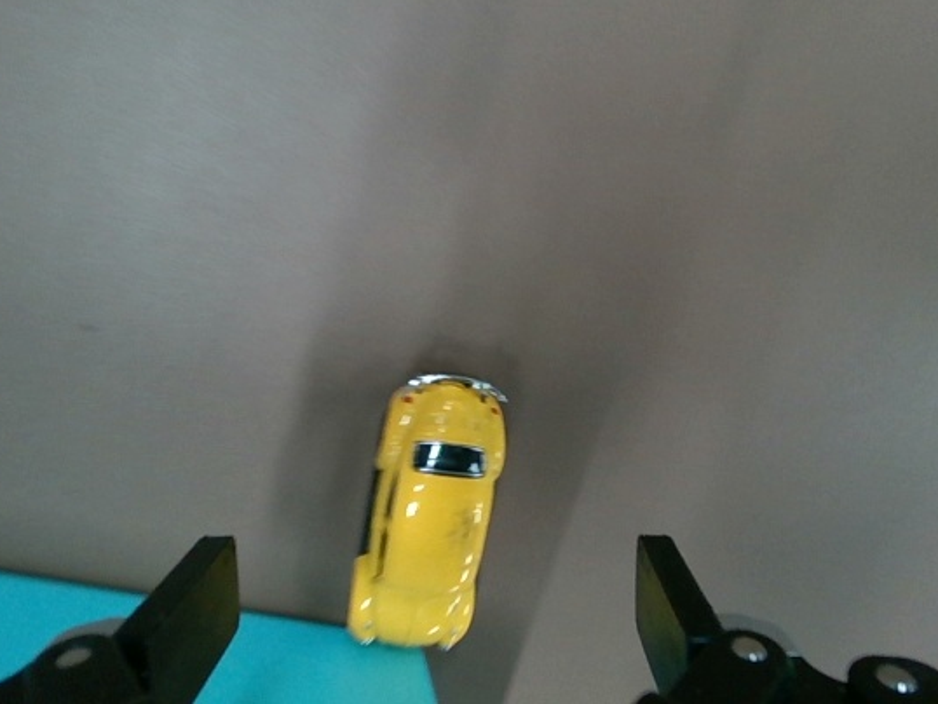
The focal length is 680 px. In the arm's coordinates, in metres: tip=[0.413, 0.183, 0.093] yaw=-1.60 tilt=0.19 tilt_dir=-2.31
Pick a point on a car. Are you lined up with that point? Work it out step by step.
Car: at (443, 441)
Where the gripper would land: (422, 442)
Offset right in the picture ≈ 0.007 m
Offset up in the picture ≈ 0.000 m
Picture right, in the arm's axes = (cos(yaw), sin(yaw)) = (cos(-1.60), sin(-1.60)) = (-0.029, -1.000)
Picture up, in the arm's axes = (-sin(yaw), cos(yaw)) = (1.000, -0.029)
Move = offset right · picture right + offset up · picture up = 0.007 · (-0.029, -1.000) + 0.000 · (1.000, -0.029) = (0.000, -0.007) m
New position = tip + move = (0.413, 0.183) + (0.000, -0.007) = (0.413, 0.176) m
Distance to move = √(0.000² + (-0.007)²) = 0.007 m
Lined up (within 0.02 m)? 0.007 < 0.02, so yes
